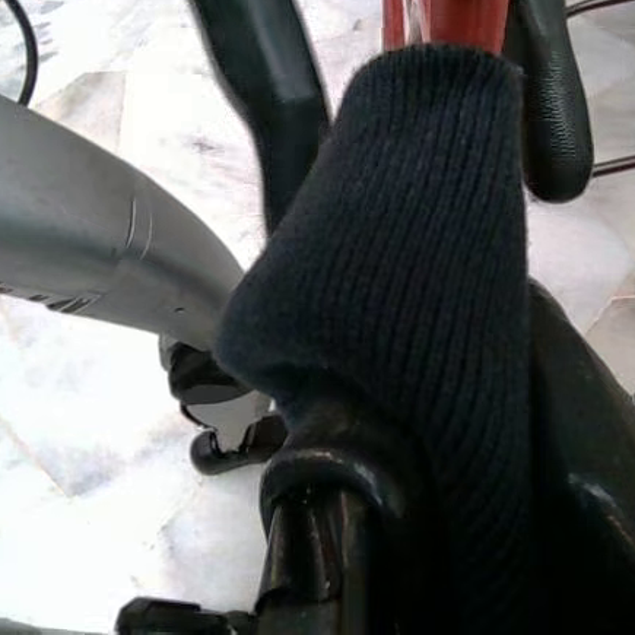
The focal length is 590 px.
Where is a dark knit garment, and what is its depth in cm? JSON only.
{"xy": [386, 285], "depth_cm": 5.8}
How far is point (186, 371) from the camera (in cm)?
47.2
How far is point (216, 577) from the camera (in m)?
0.748
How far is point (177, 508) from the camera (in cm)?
78.5
